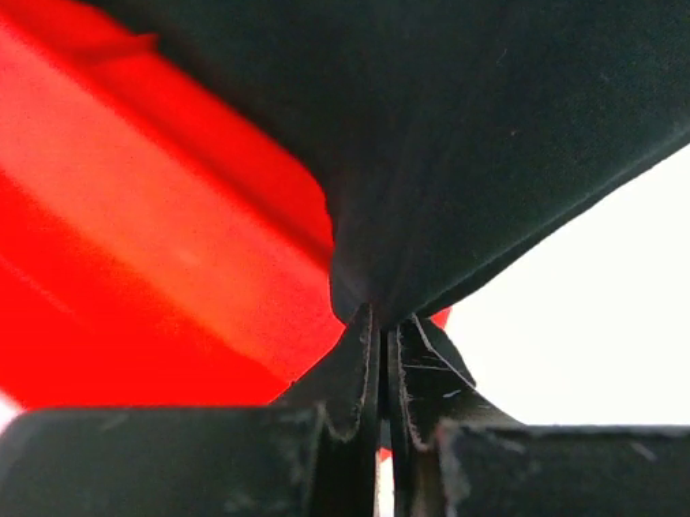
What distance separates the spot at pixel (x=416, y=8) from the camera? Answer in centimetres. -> The depth is 21 centimetres.
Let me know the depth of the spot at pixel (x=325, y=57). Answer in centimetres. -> 24 centimetres.
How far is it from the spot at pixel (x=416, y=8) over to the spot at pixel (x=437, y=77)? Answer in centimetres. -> Close to 3 centimetres.
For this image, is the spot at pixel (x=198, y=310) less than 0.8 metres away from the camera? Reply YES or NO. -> YES
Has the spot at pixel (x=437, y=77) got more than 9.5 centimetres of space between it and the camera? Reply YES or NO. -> YES
